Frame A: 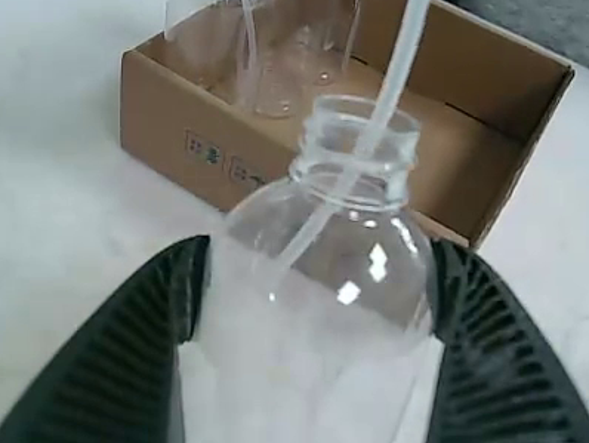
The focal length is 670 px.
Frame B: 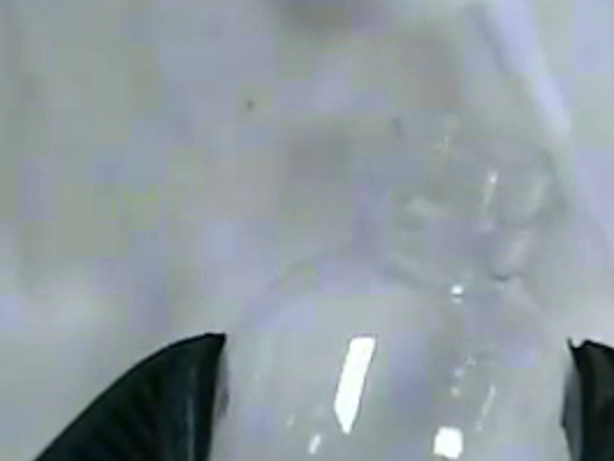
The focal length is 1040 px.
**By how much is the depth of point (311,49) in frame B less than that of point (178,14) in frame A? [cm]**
14.8 centimeters

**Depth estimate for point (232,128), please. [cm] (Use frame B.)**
12.1 centimeters

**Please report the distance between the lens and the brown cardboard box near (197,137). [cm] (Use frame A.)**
27.9 centimeters

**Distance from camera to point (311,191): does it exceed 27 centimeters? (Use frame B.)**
No

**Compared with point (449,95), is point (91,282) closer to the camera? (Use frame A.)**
Yes

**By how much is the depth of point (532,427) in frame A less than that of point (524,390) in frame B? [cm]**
5.0 centimeters

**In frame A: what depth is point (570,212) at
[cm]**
35.4 centimeters

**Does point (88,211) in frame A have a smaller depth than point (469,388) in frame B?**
No

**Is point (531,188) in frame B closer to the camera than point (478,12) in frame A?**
Yes

